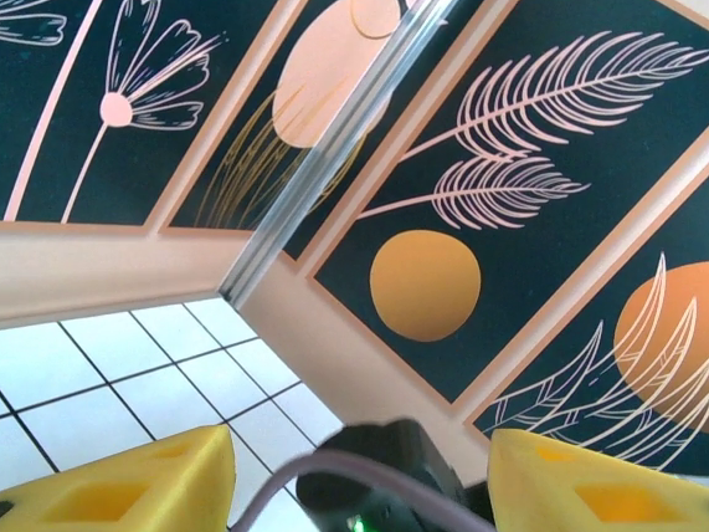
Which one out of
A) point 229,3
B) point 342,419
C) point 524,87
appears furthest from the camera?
point 342,419

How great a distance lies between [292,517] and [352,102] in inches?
23.25

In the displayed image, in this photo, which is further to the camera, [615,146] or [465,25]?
[465,25]

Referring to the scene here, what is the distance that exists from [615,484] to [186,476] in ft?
0.206

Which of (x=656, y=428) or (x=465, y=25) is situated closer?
(x=656, y=428)

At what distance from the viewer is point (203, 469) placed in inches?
3.01

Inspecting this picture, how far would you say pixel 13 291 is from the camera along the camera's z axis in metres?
0.509

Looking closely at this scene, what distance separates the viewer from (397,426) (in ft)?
0.837

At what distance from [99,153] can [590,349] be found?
66.6cm

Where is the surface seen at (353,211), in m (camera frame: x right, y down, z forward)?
(-0.002, -0.090, 0.819)

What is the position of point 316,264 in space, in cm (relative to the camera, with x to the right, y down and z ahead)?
(-6.6, -0.3, 84.9)

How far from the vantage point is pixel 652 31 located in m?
0.649

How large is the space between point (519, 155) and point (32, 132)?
0.600 meters

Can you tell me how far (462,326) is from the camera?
2.499 ft

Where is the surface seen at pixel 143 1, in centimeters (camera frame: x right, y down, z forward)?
(-17.8, -22.2, 41.3)

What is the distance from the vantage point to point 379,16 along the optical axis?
0.688 meters

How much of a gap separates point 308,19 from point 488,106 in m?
0.299

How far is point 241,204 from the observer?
0.749 metres

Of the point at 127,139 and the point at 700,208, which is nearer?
the point at 127,139

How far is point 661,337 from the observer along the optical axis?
0.662 m

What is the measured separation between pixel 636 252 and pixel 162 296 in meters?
0.674

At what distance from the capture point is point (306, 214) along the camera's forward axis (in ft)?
2.768

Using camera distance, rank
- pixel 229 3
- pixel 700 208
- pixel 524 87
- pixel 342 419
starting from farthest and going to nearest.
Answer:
pixel 342 419, pixel 524 87, pixel 700 208, pixel 229 3
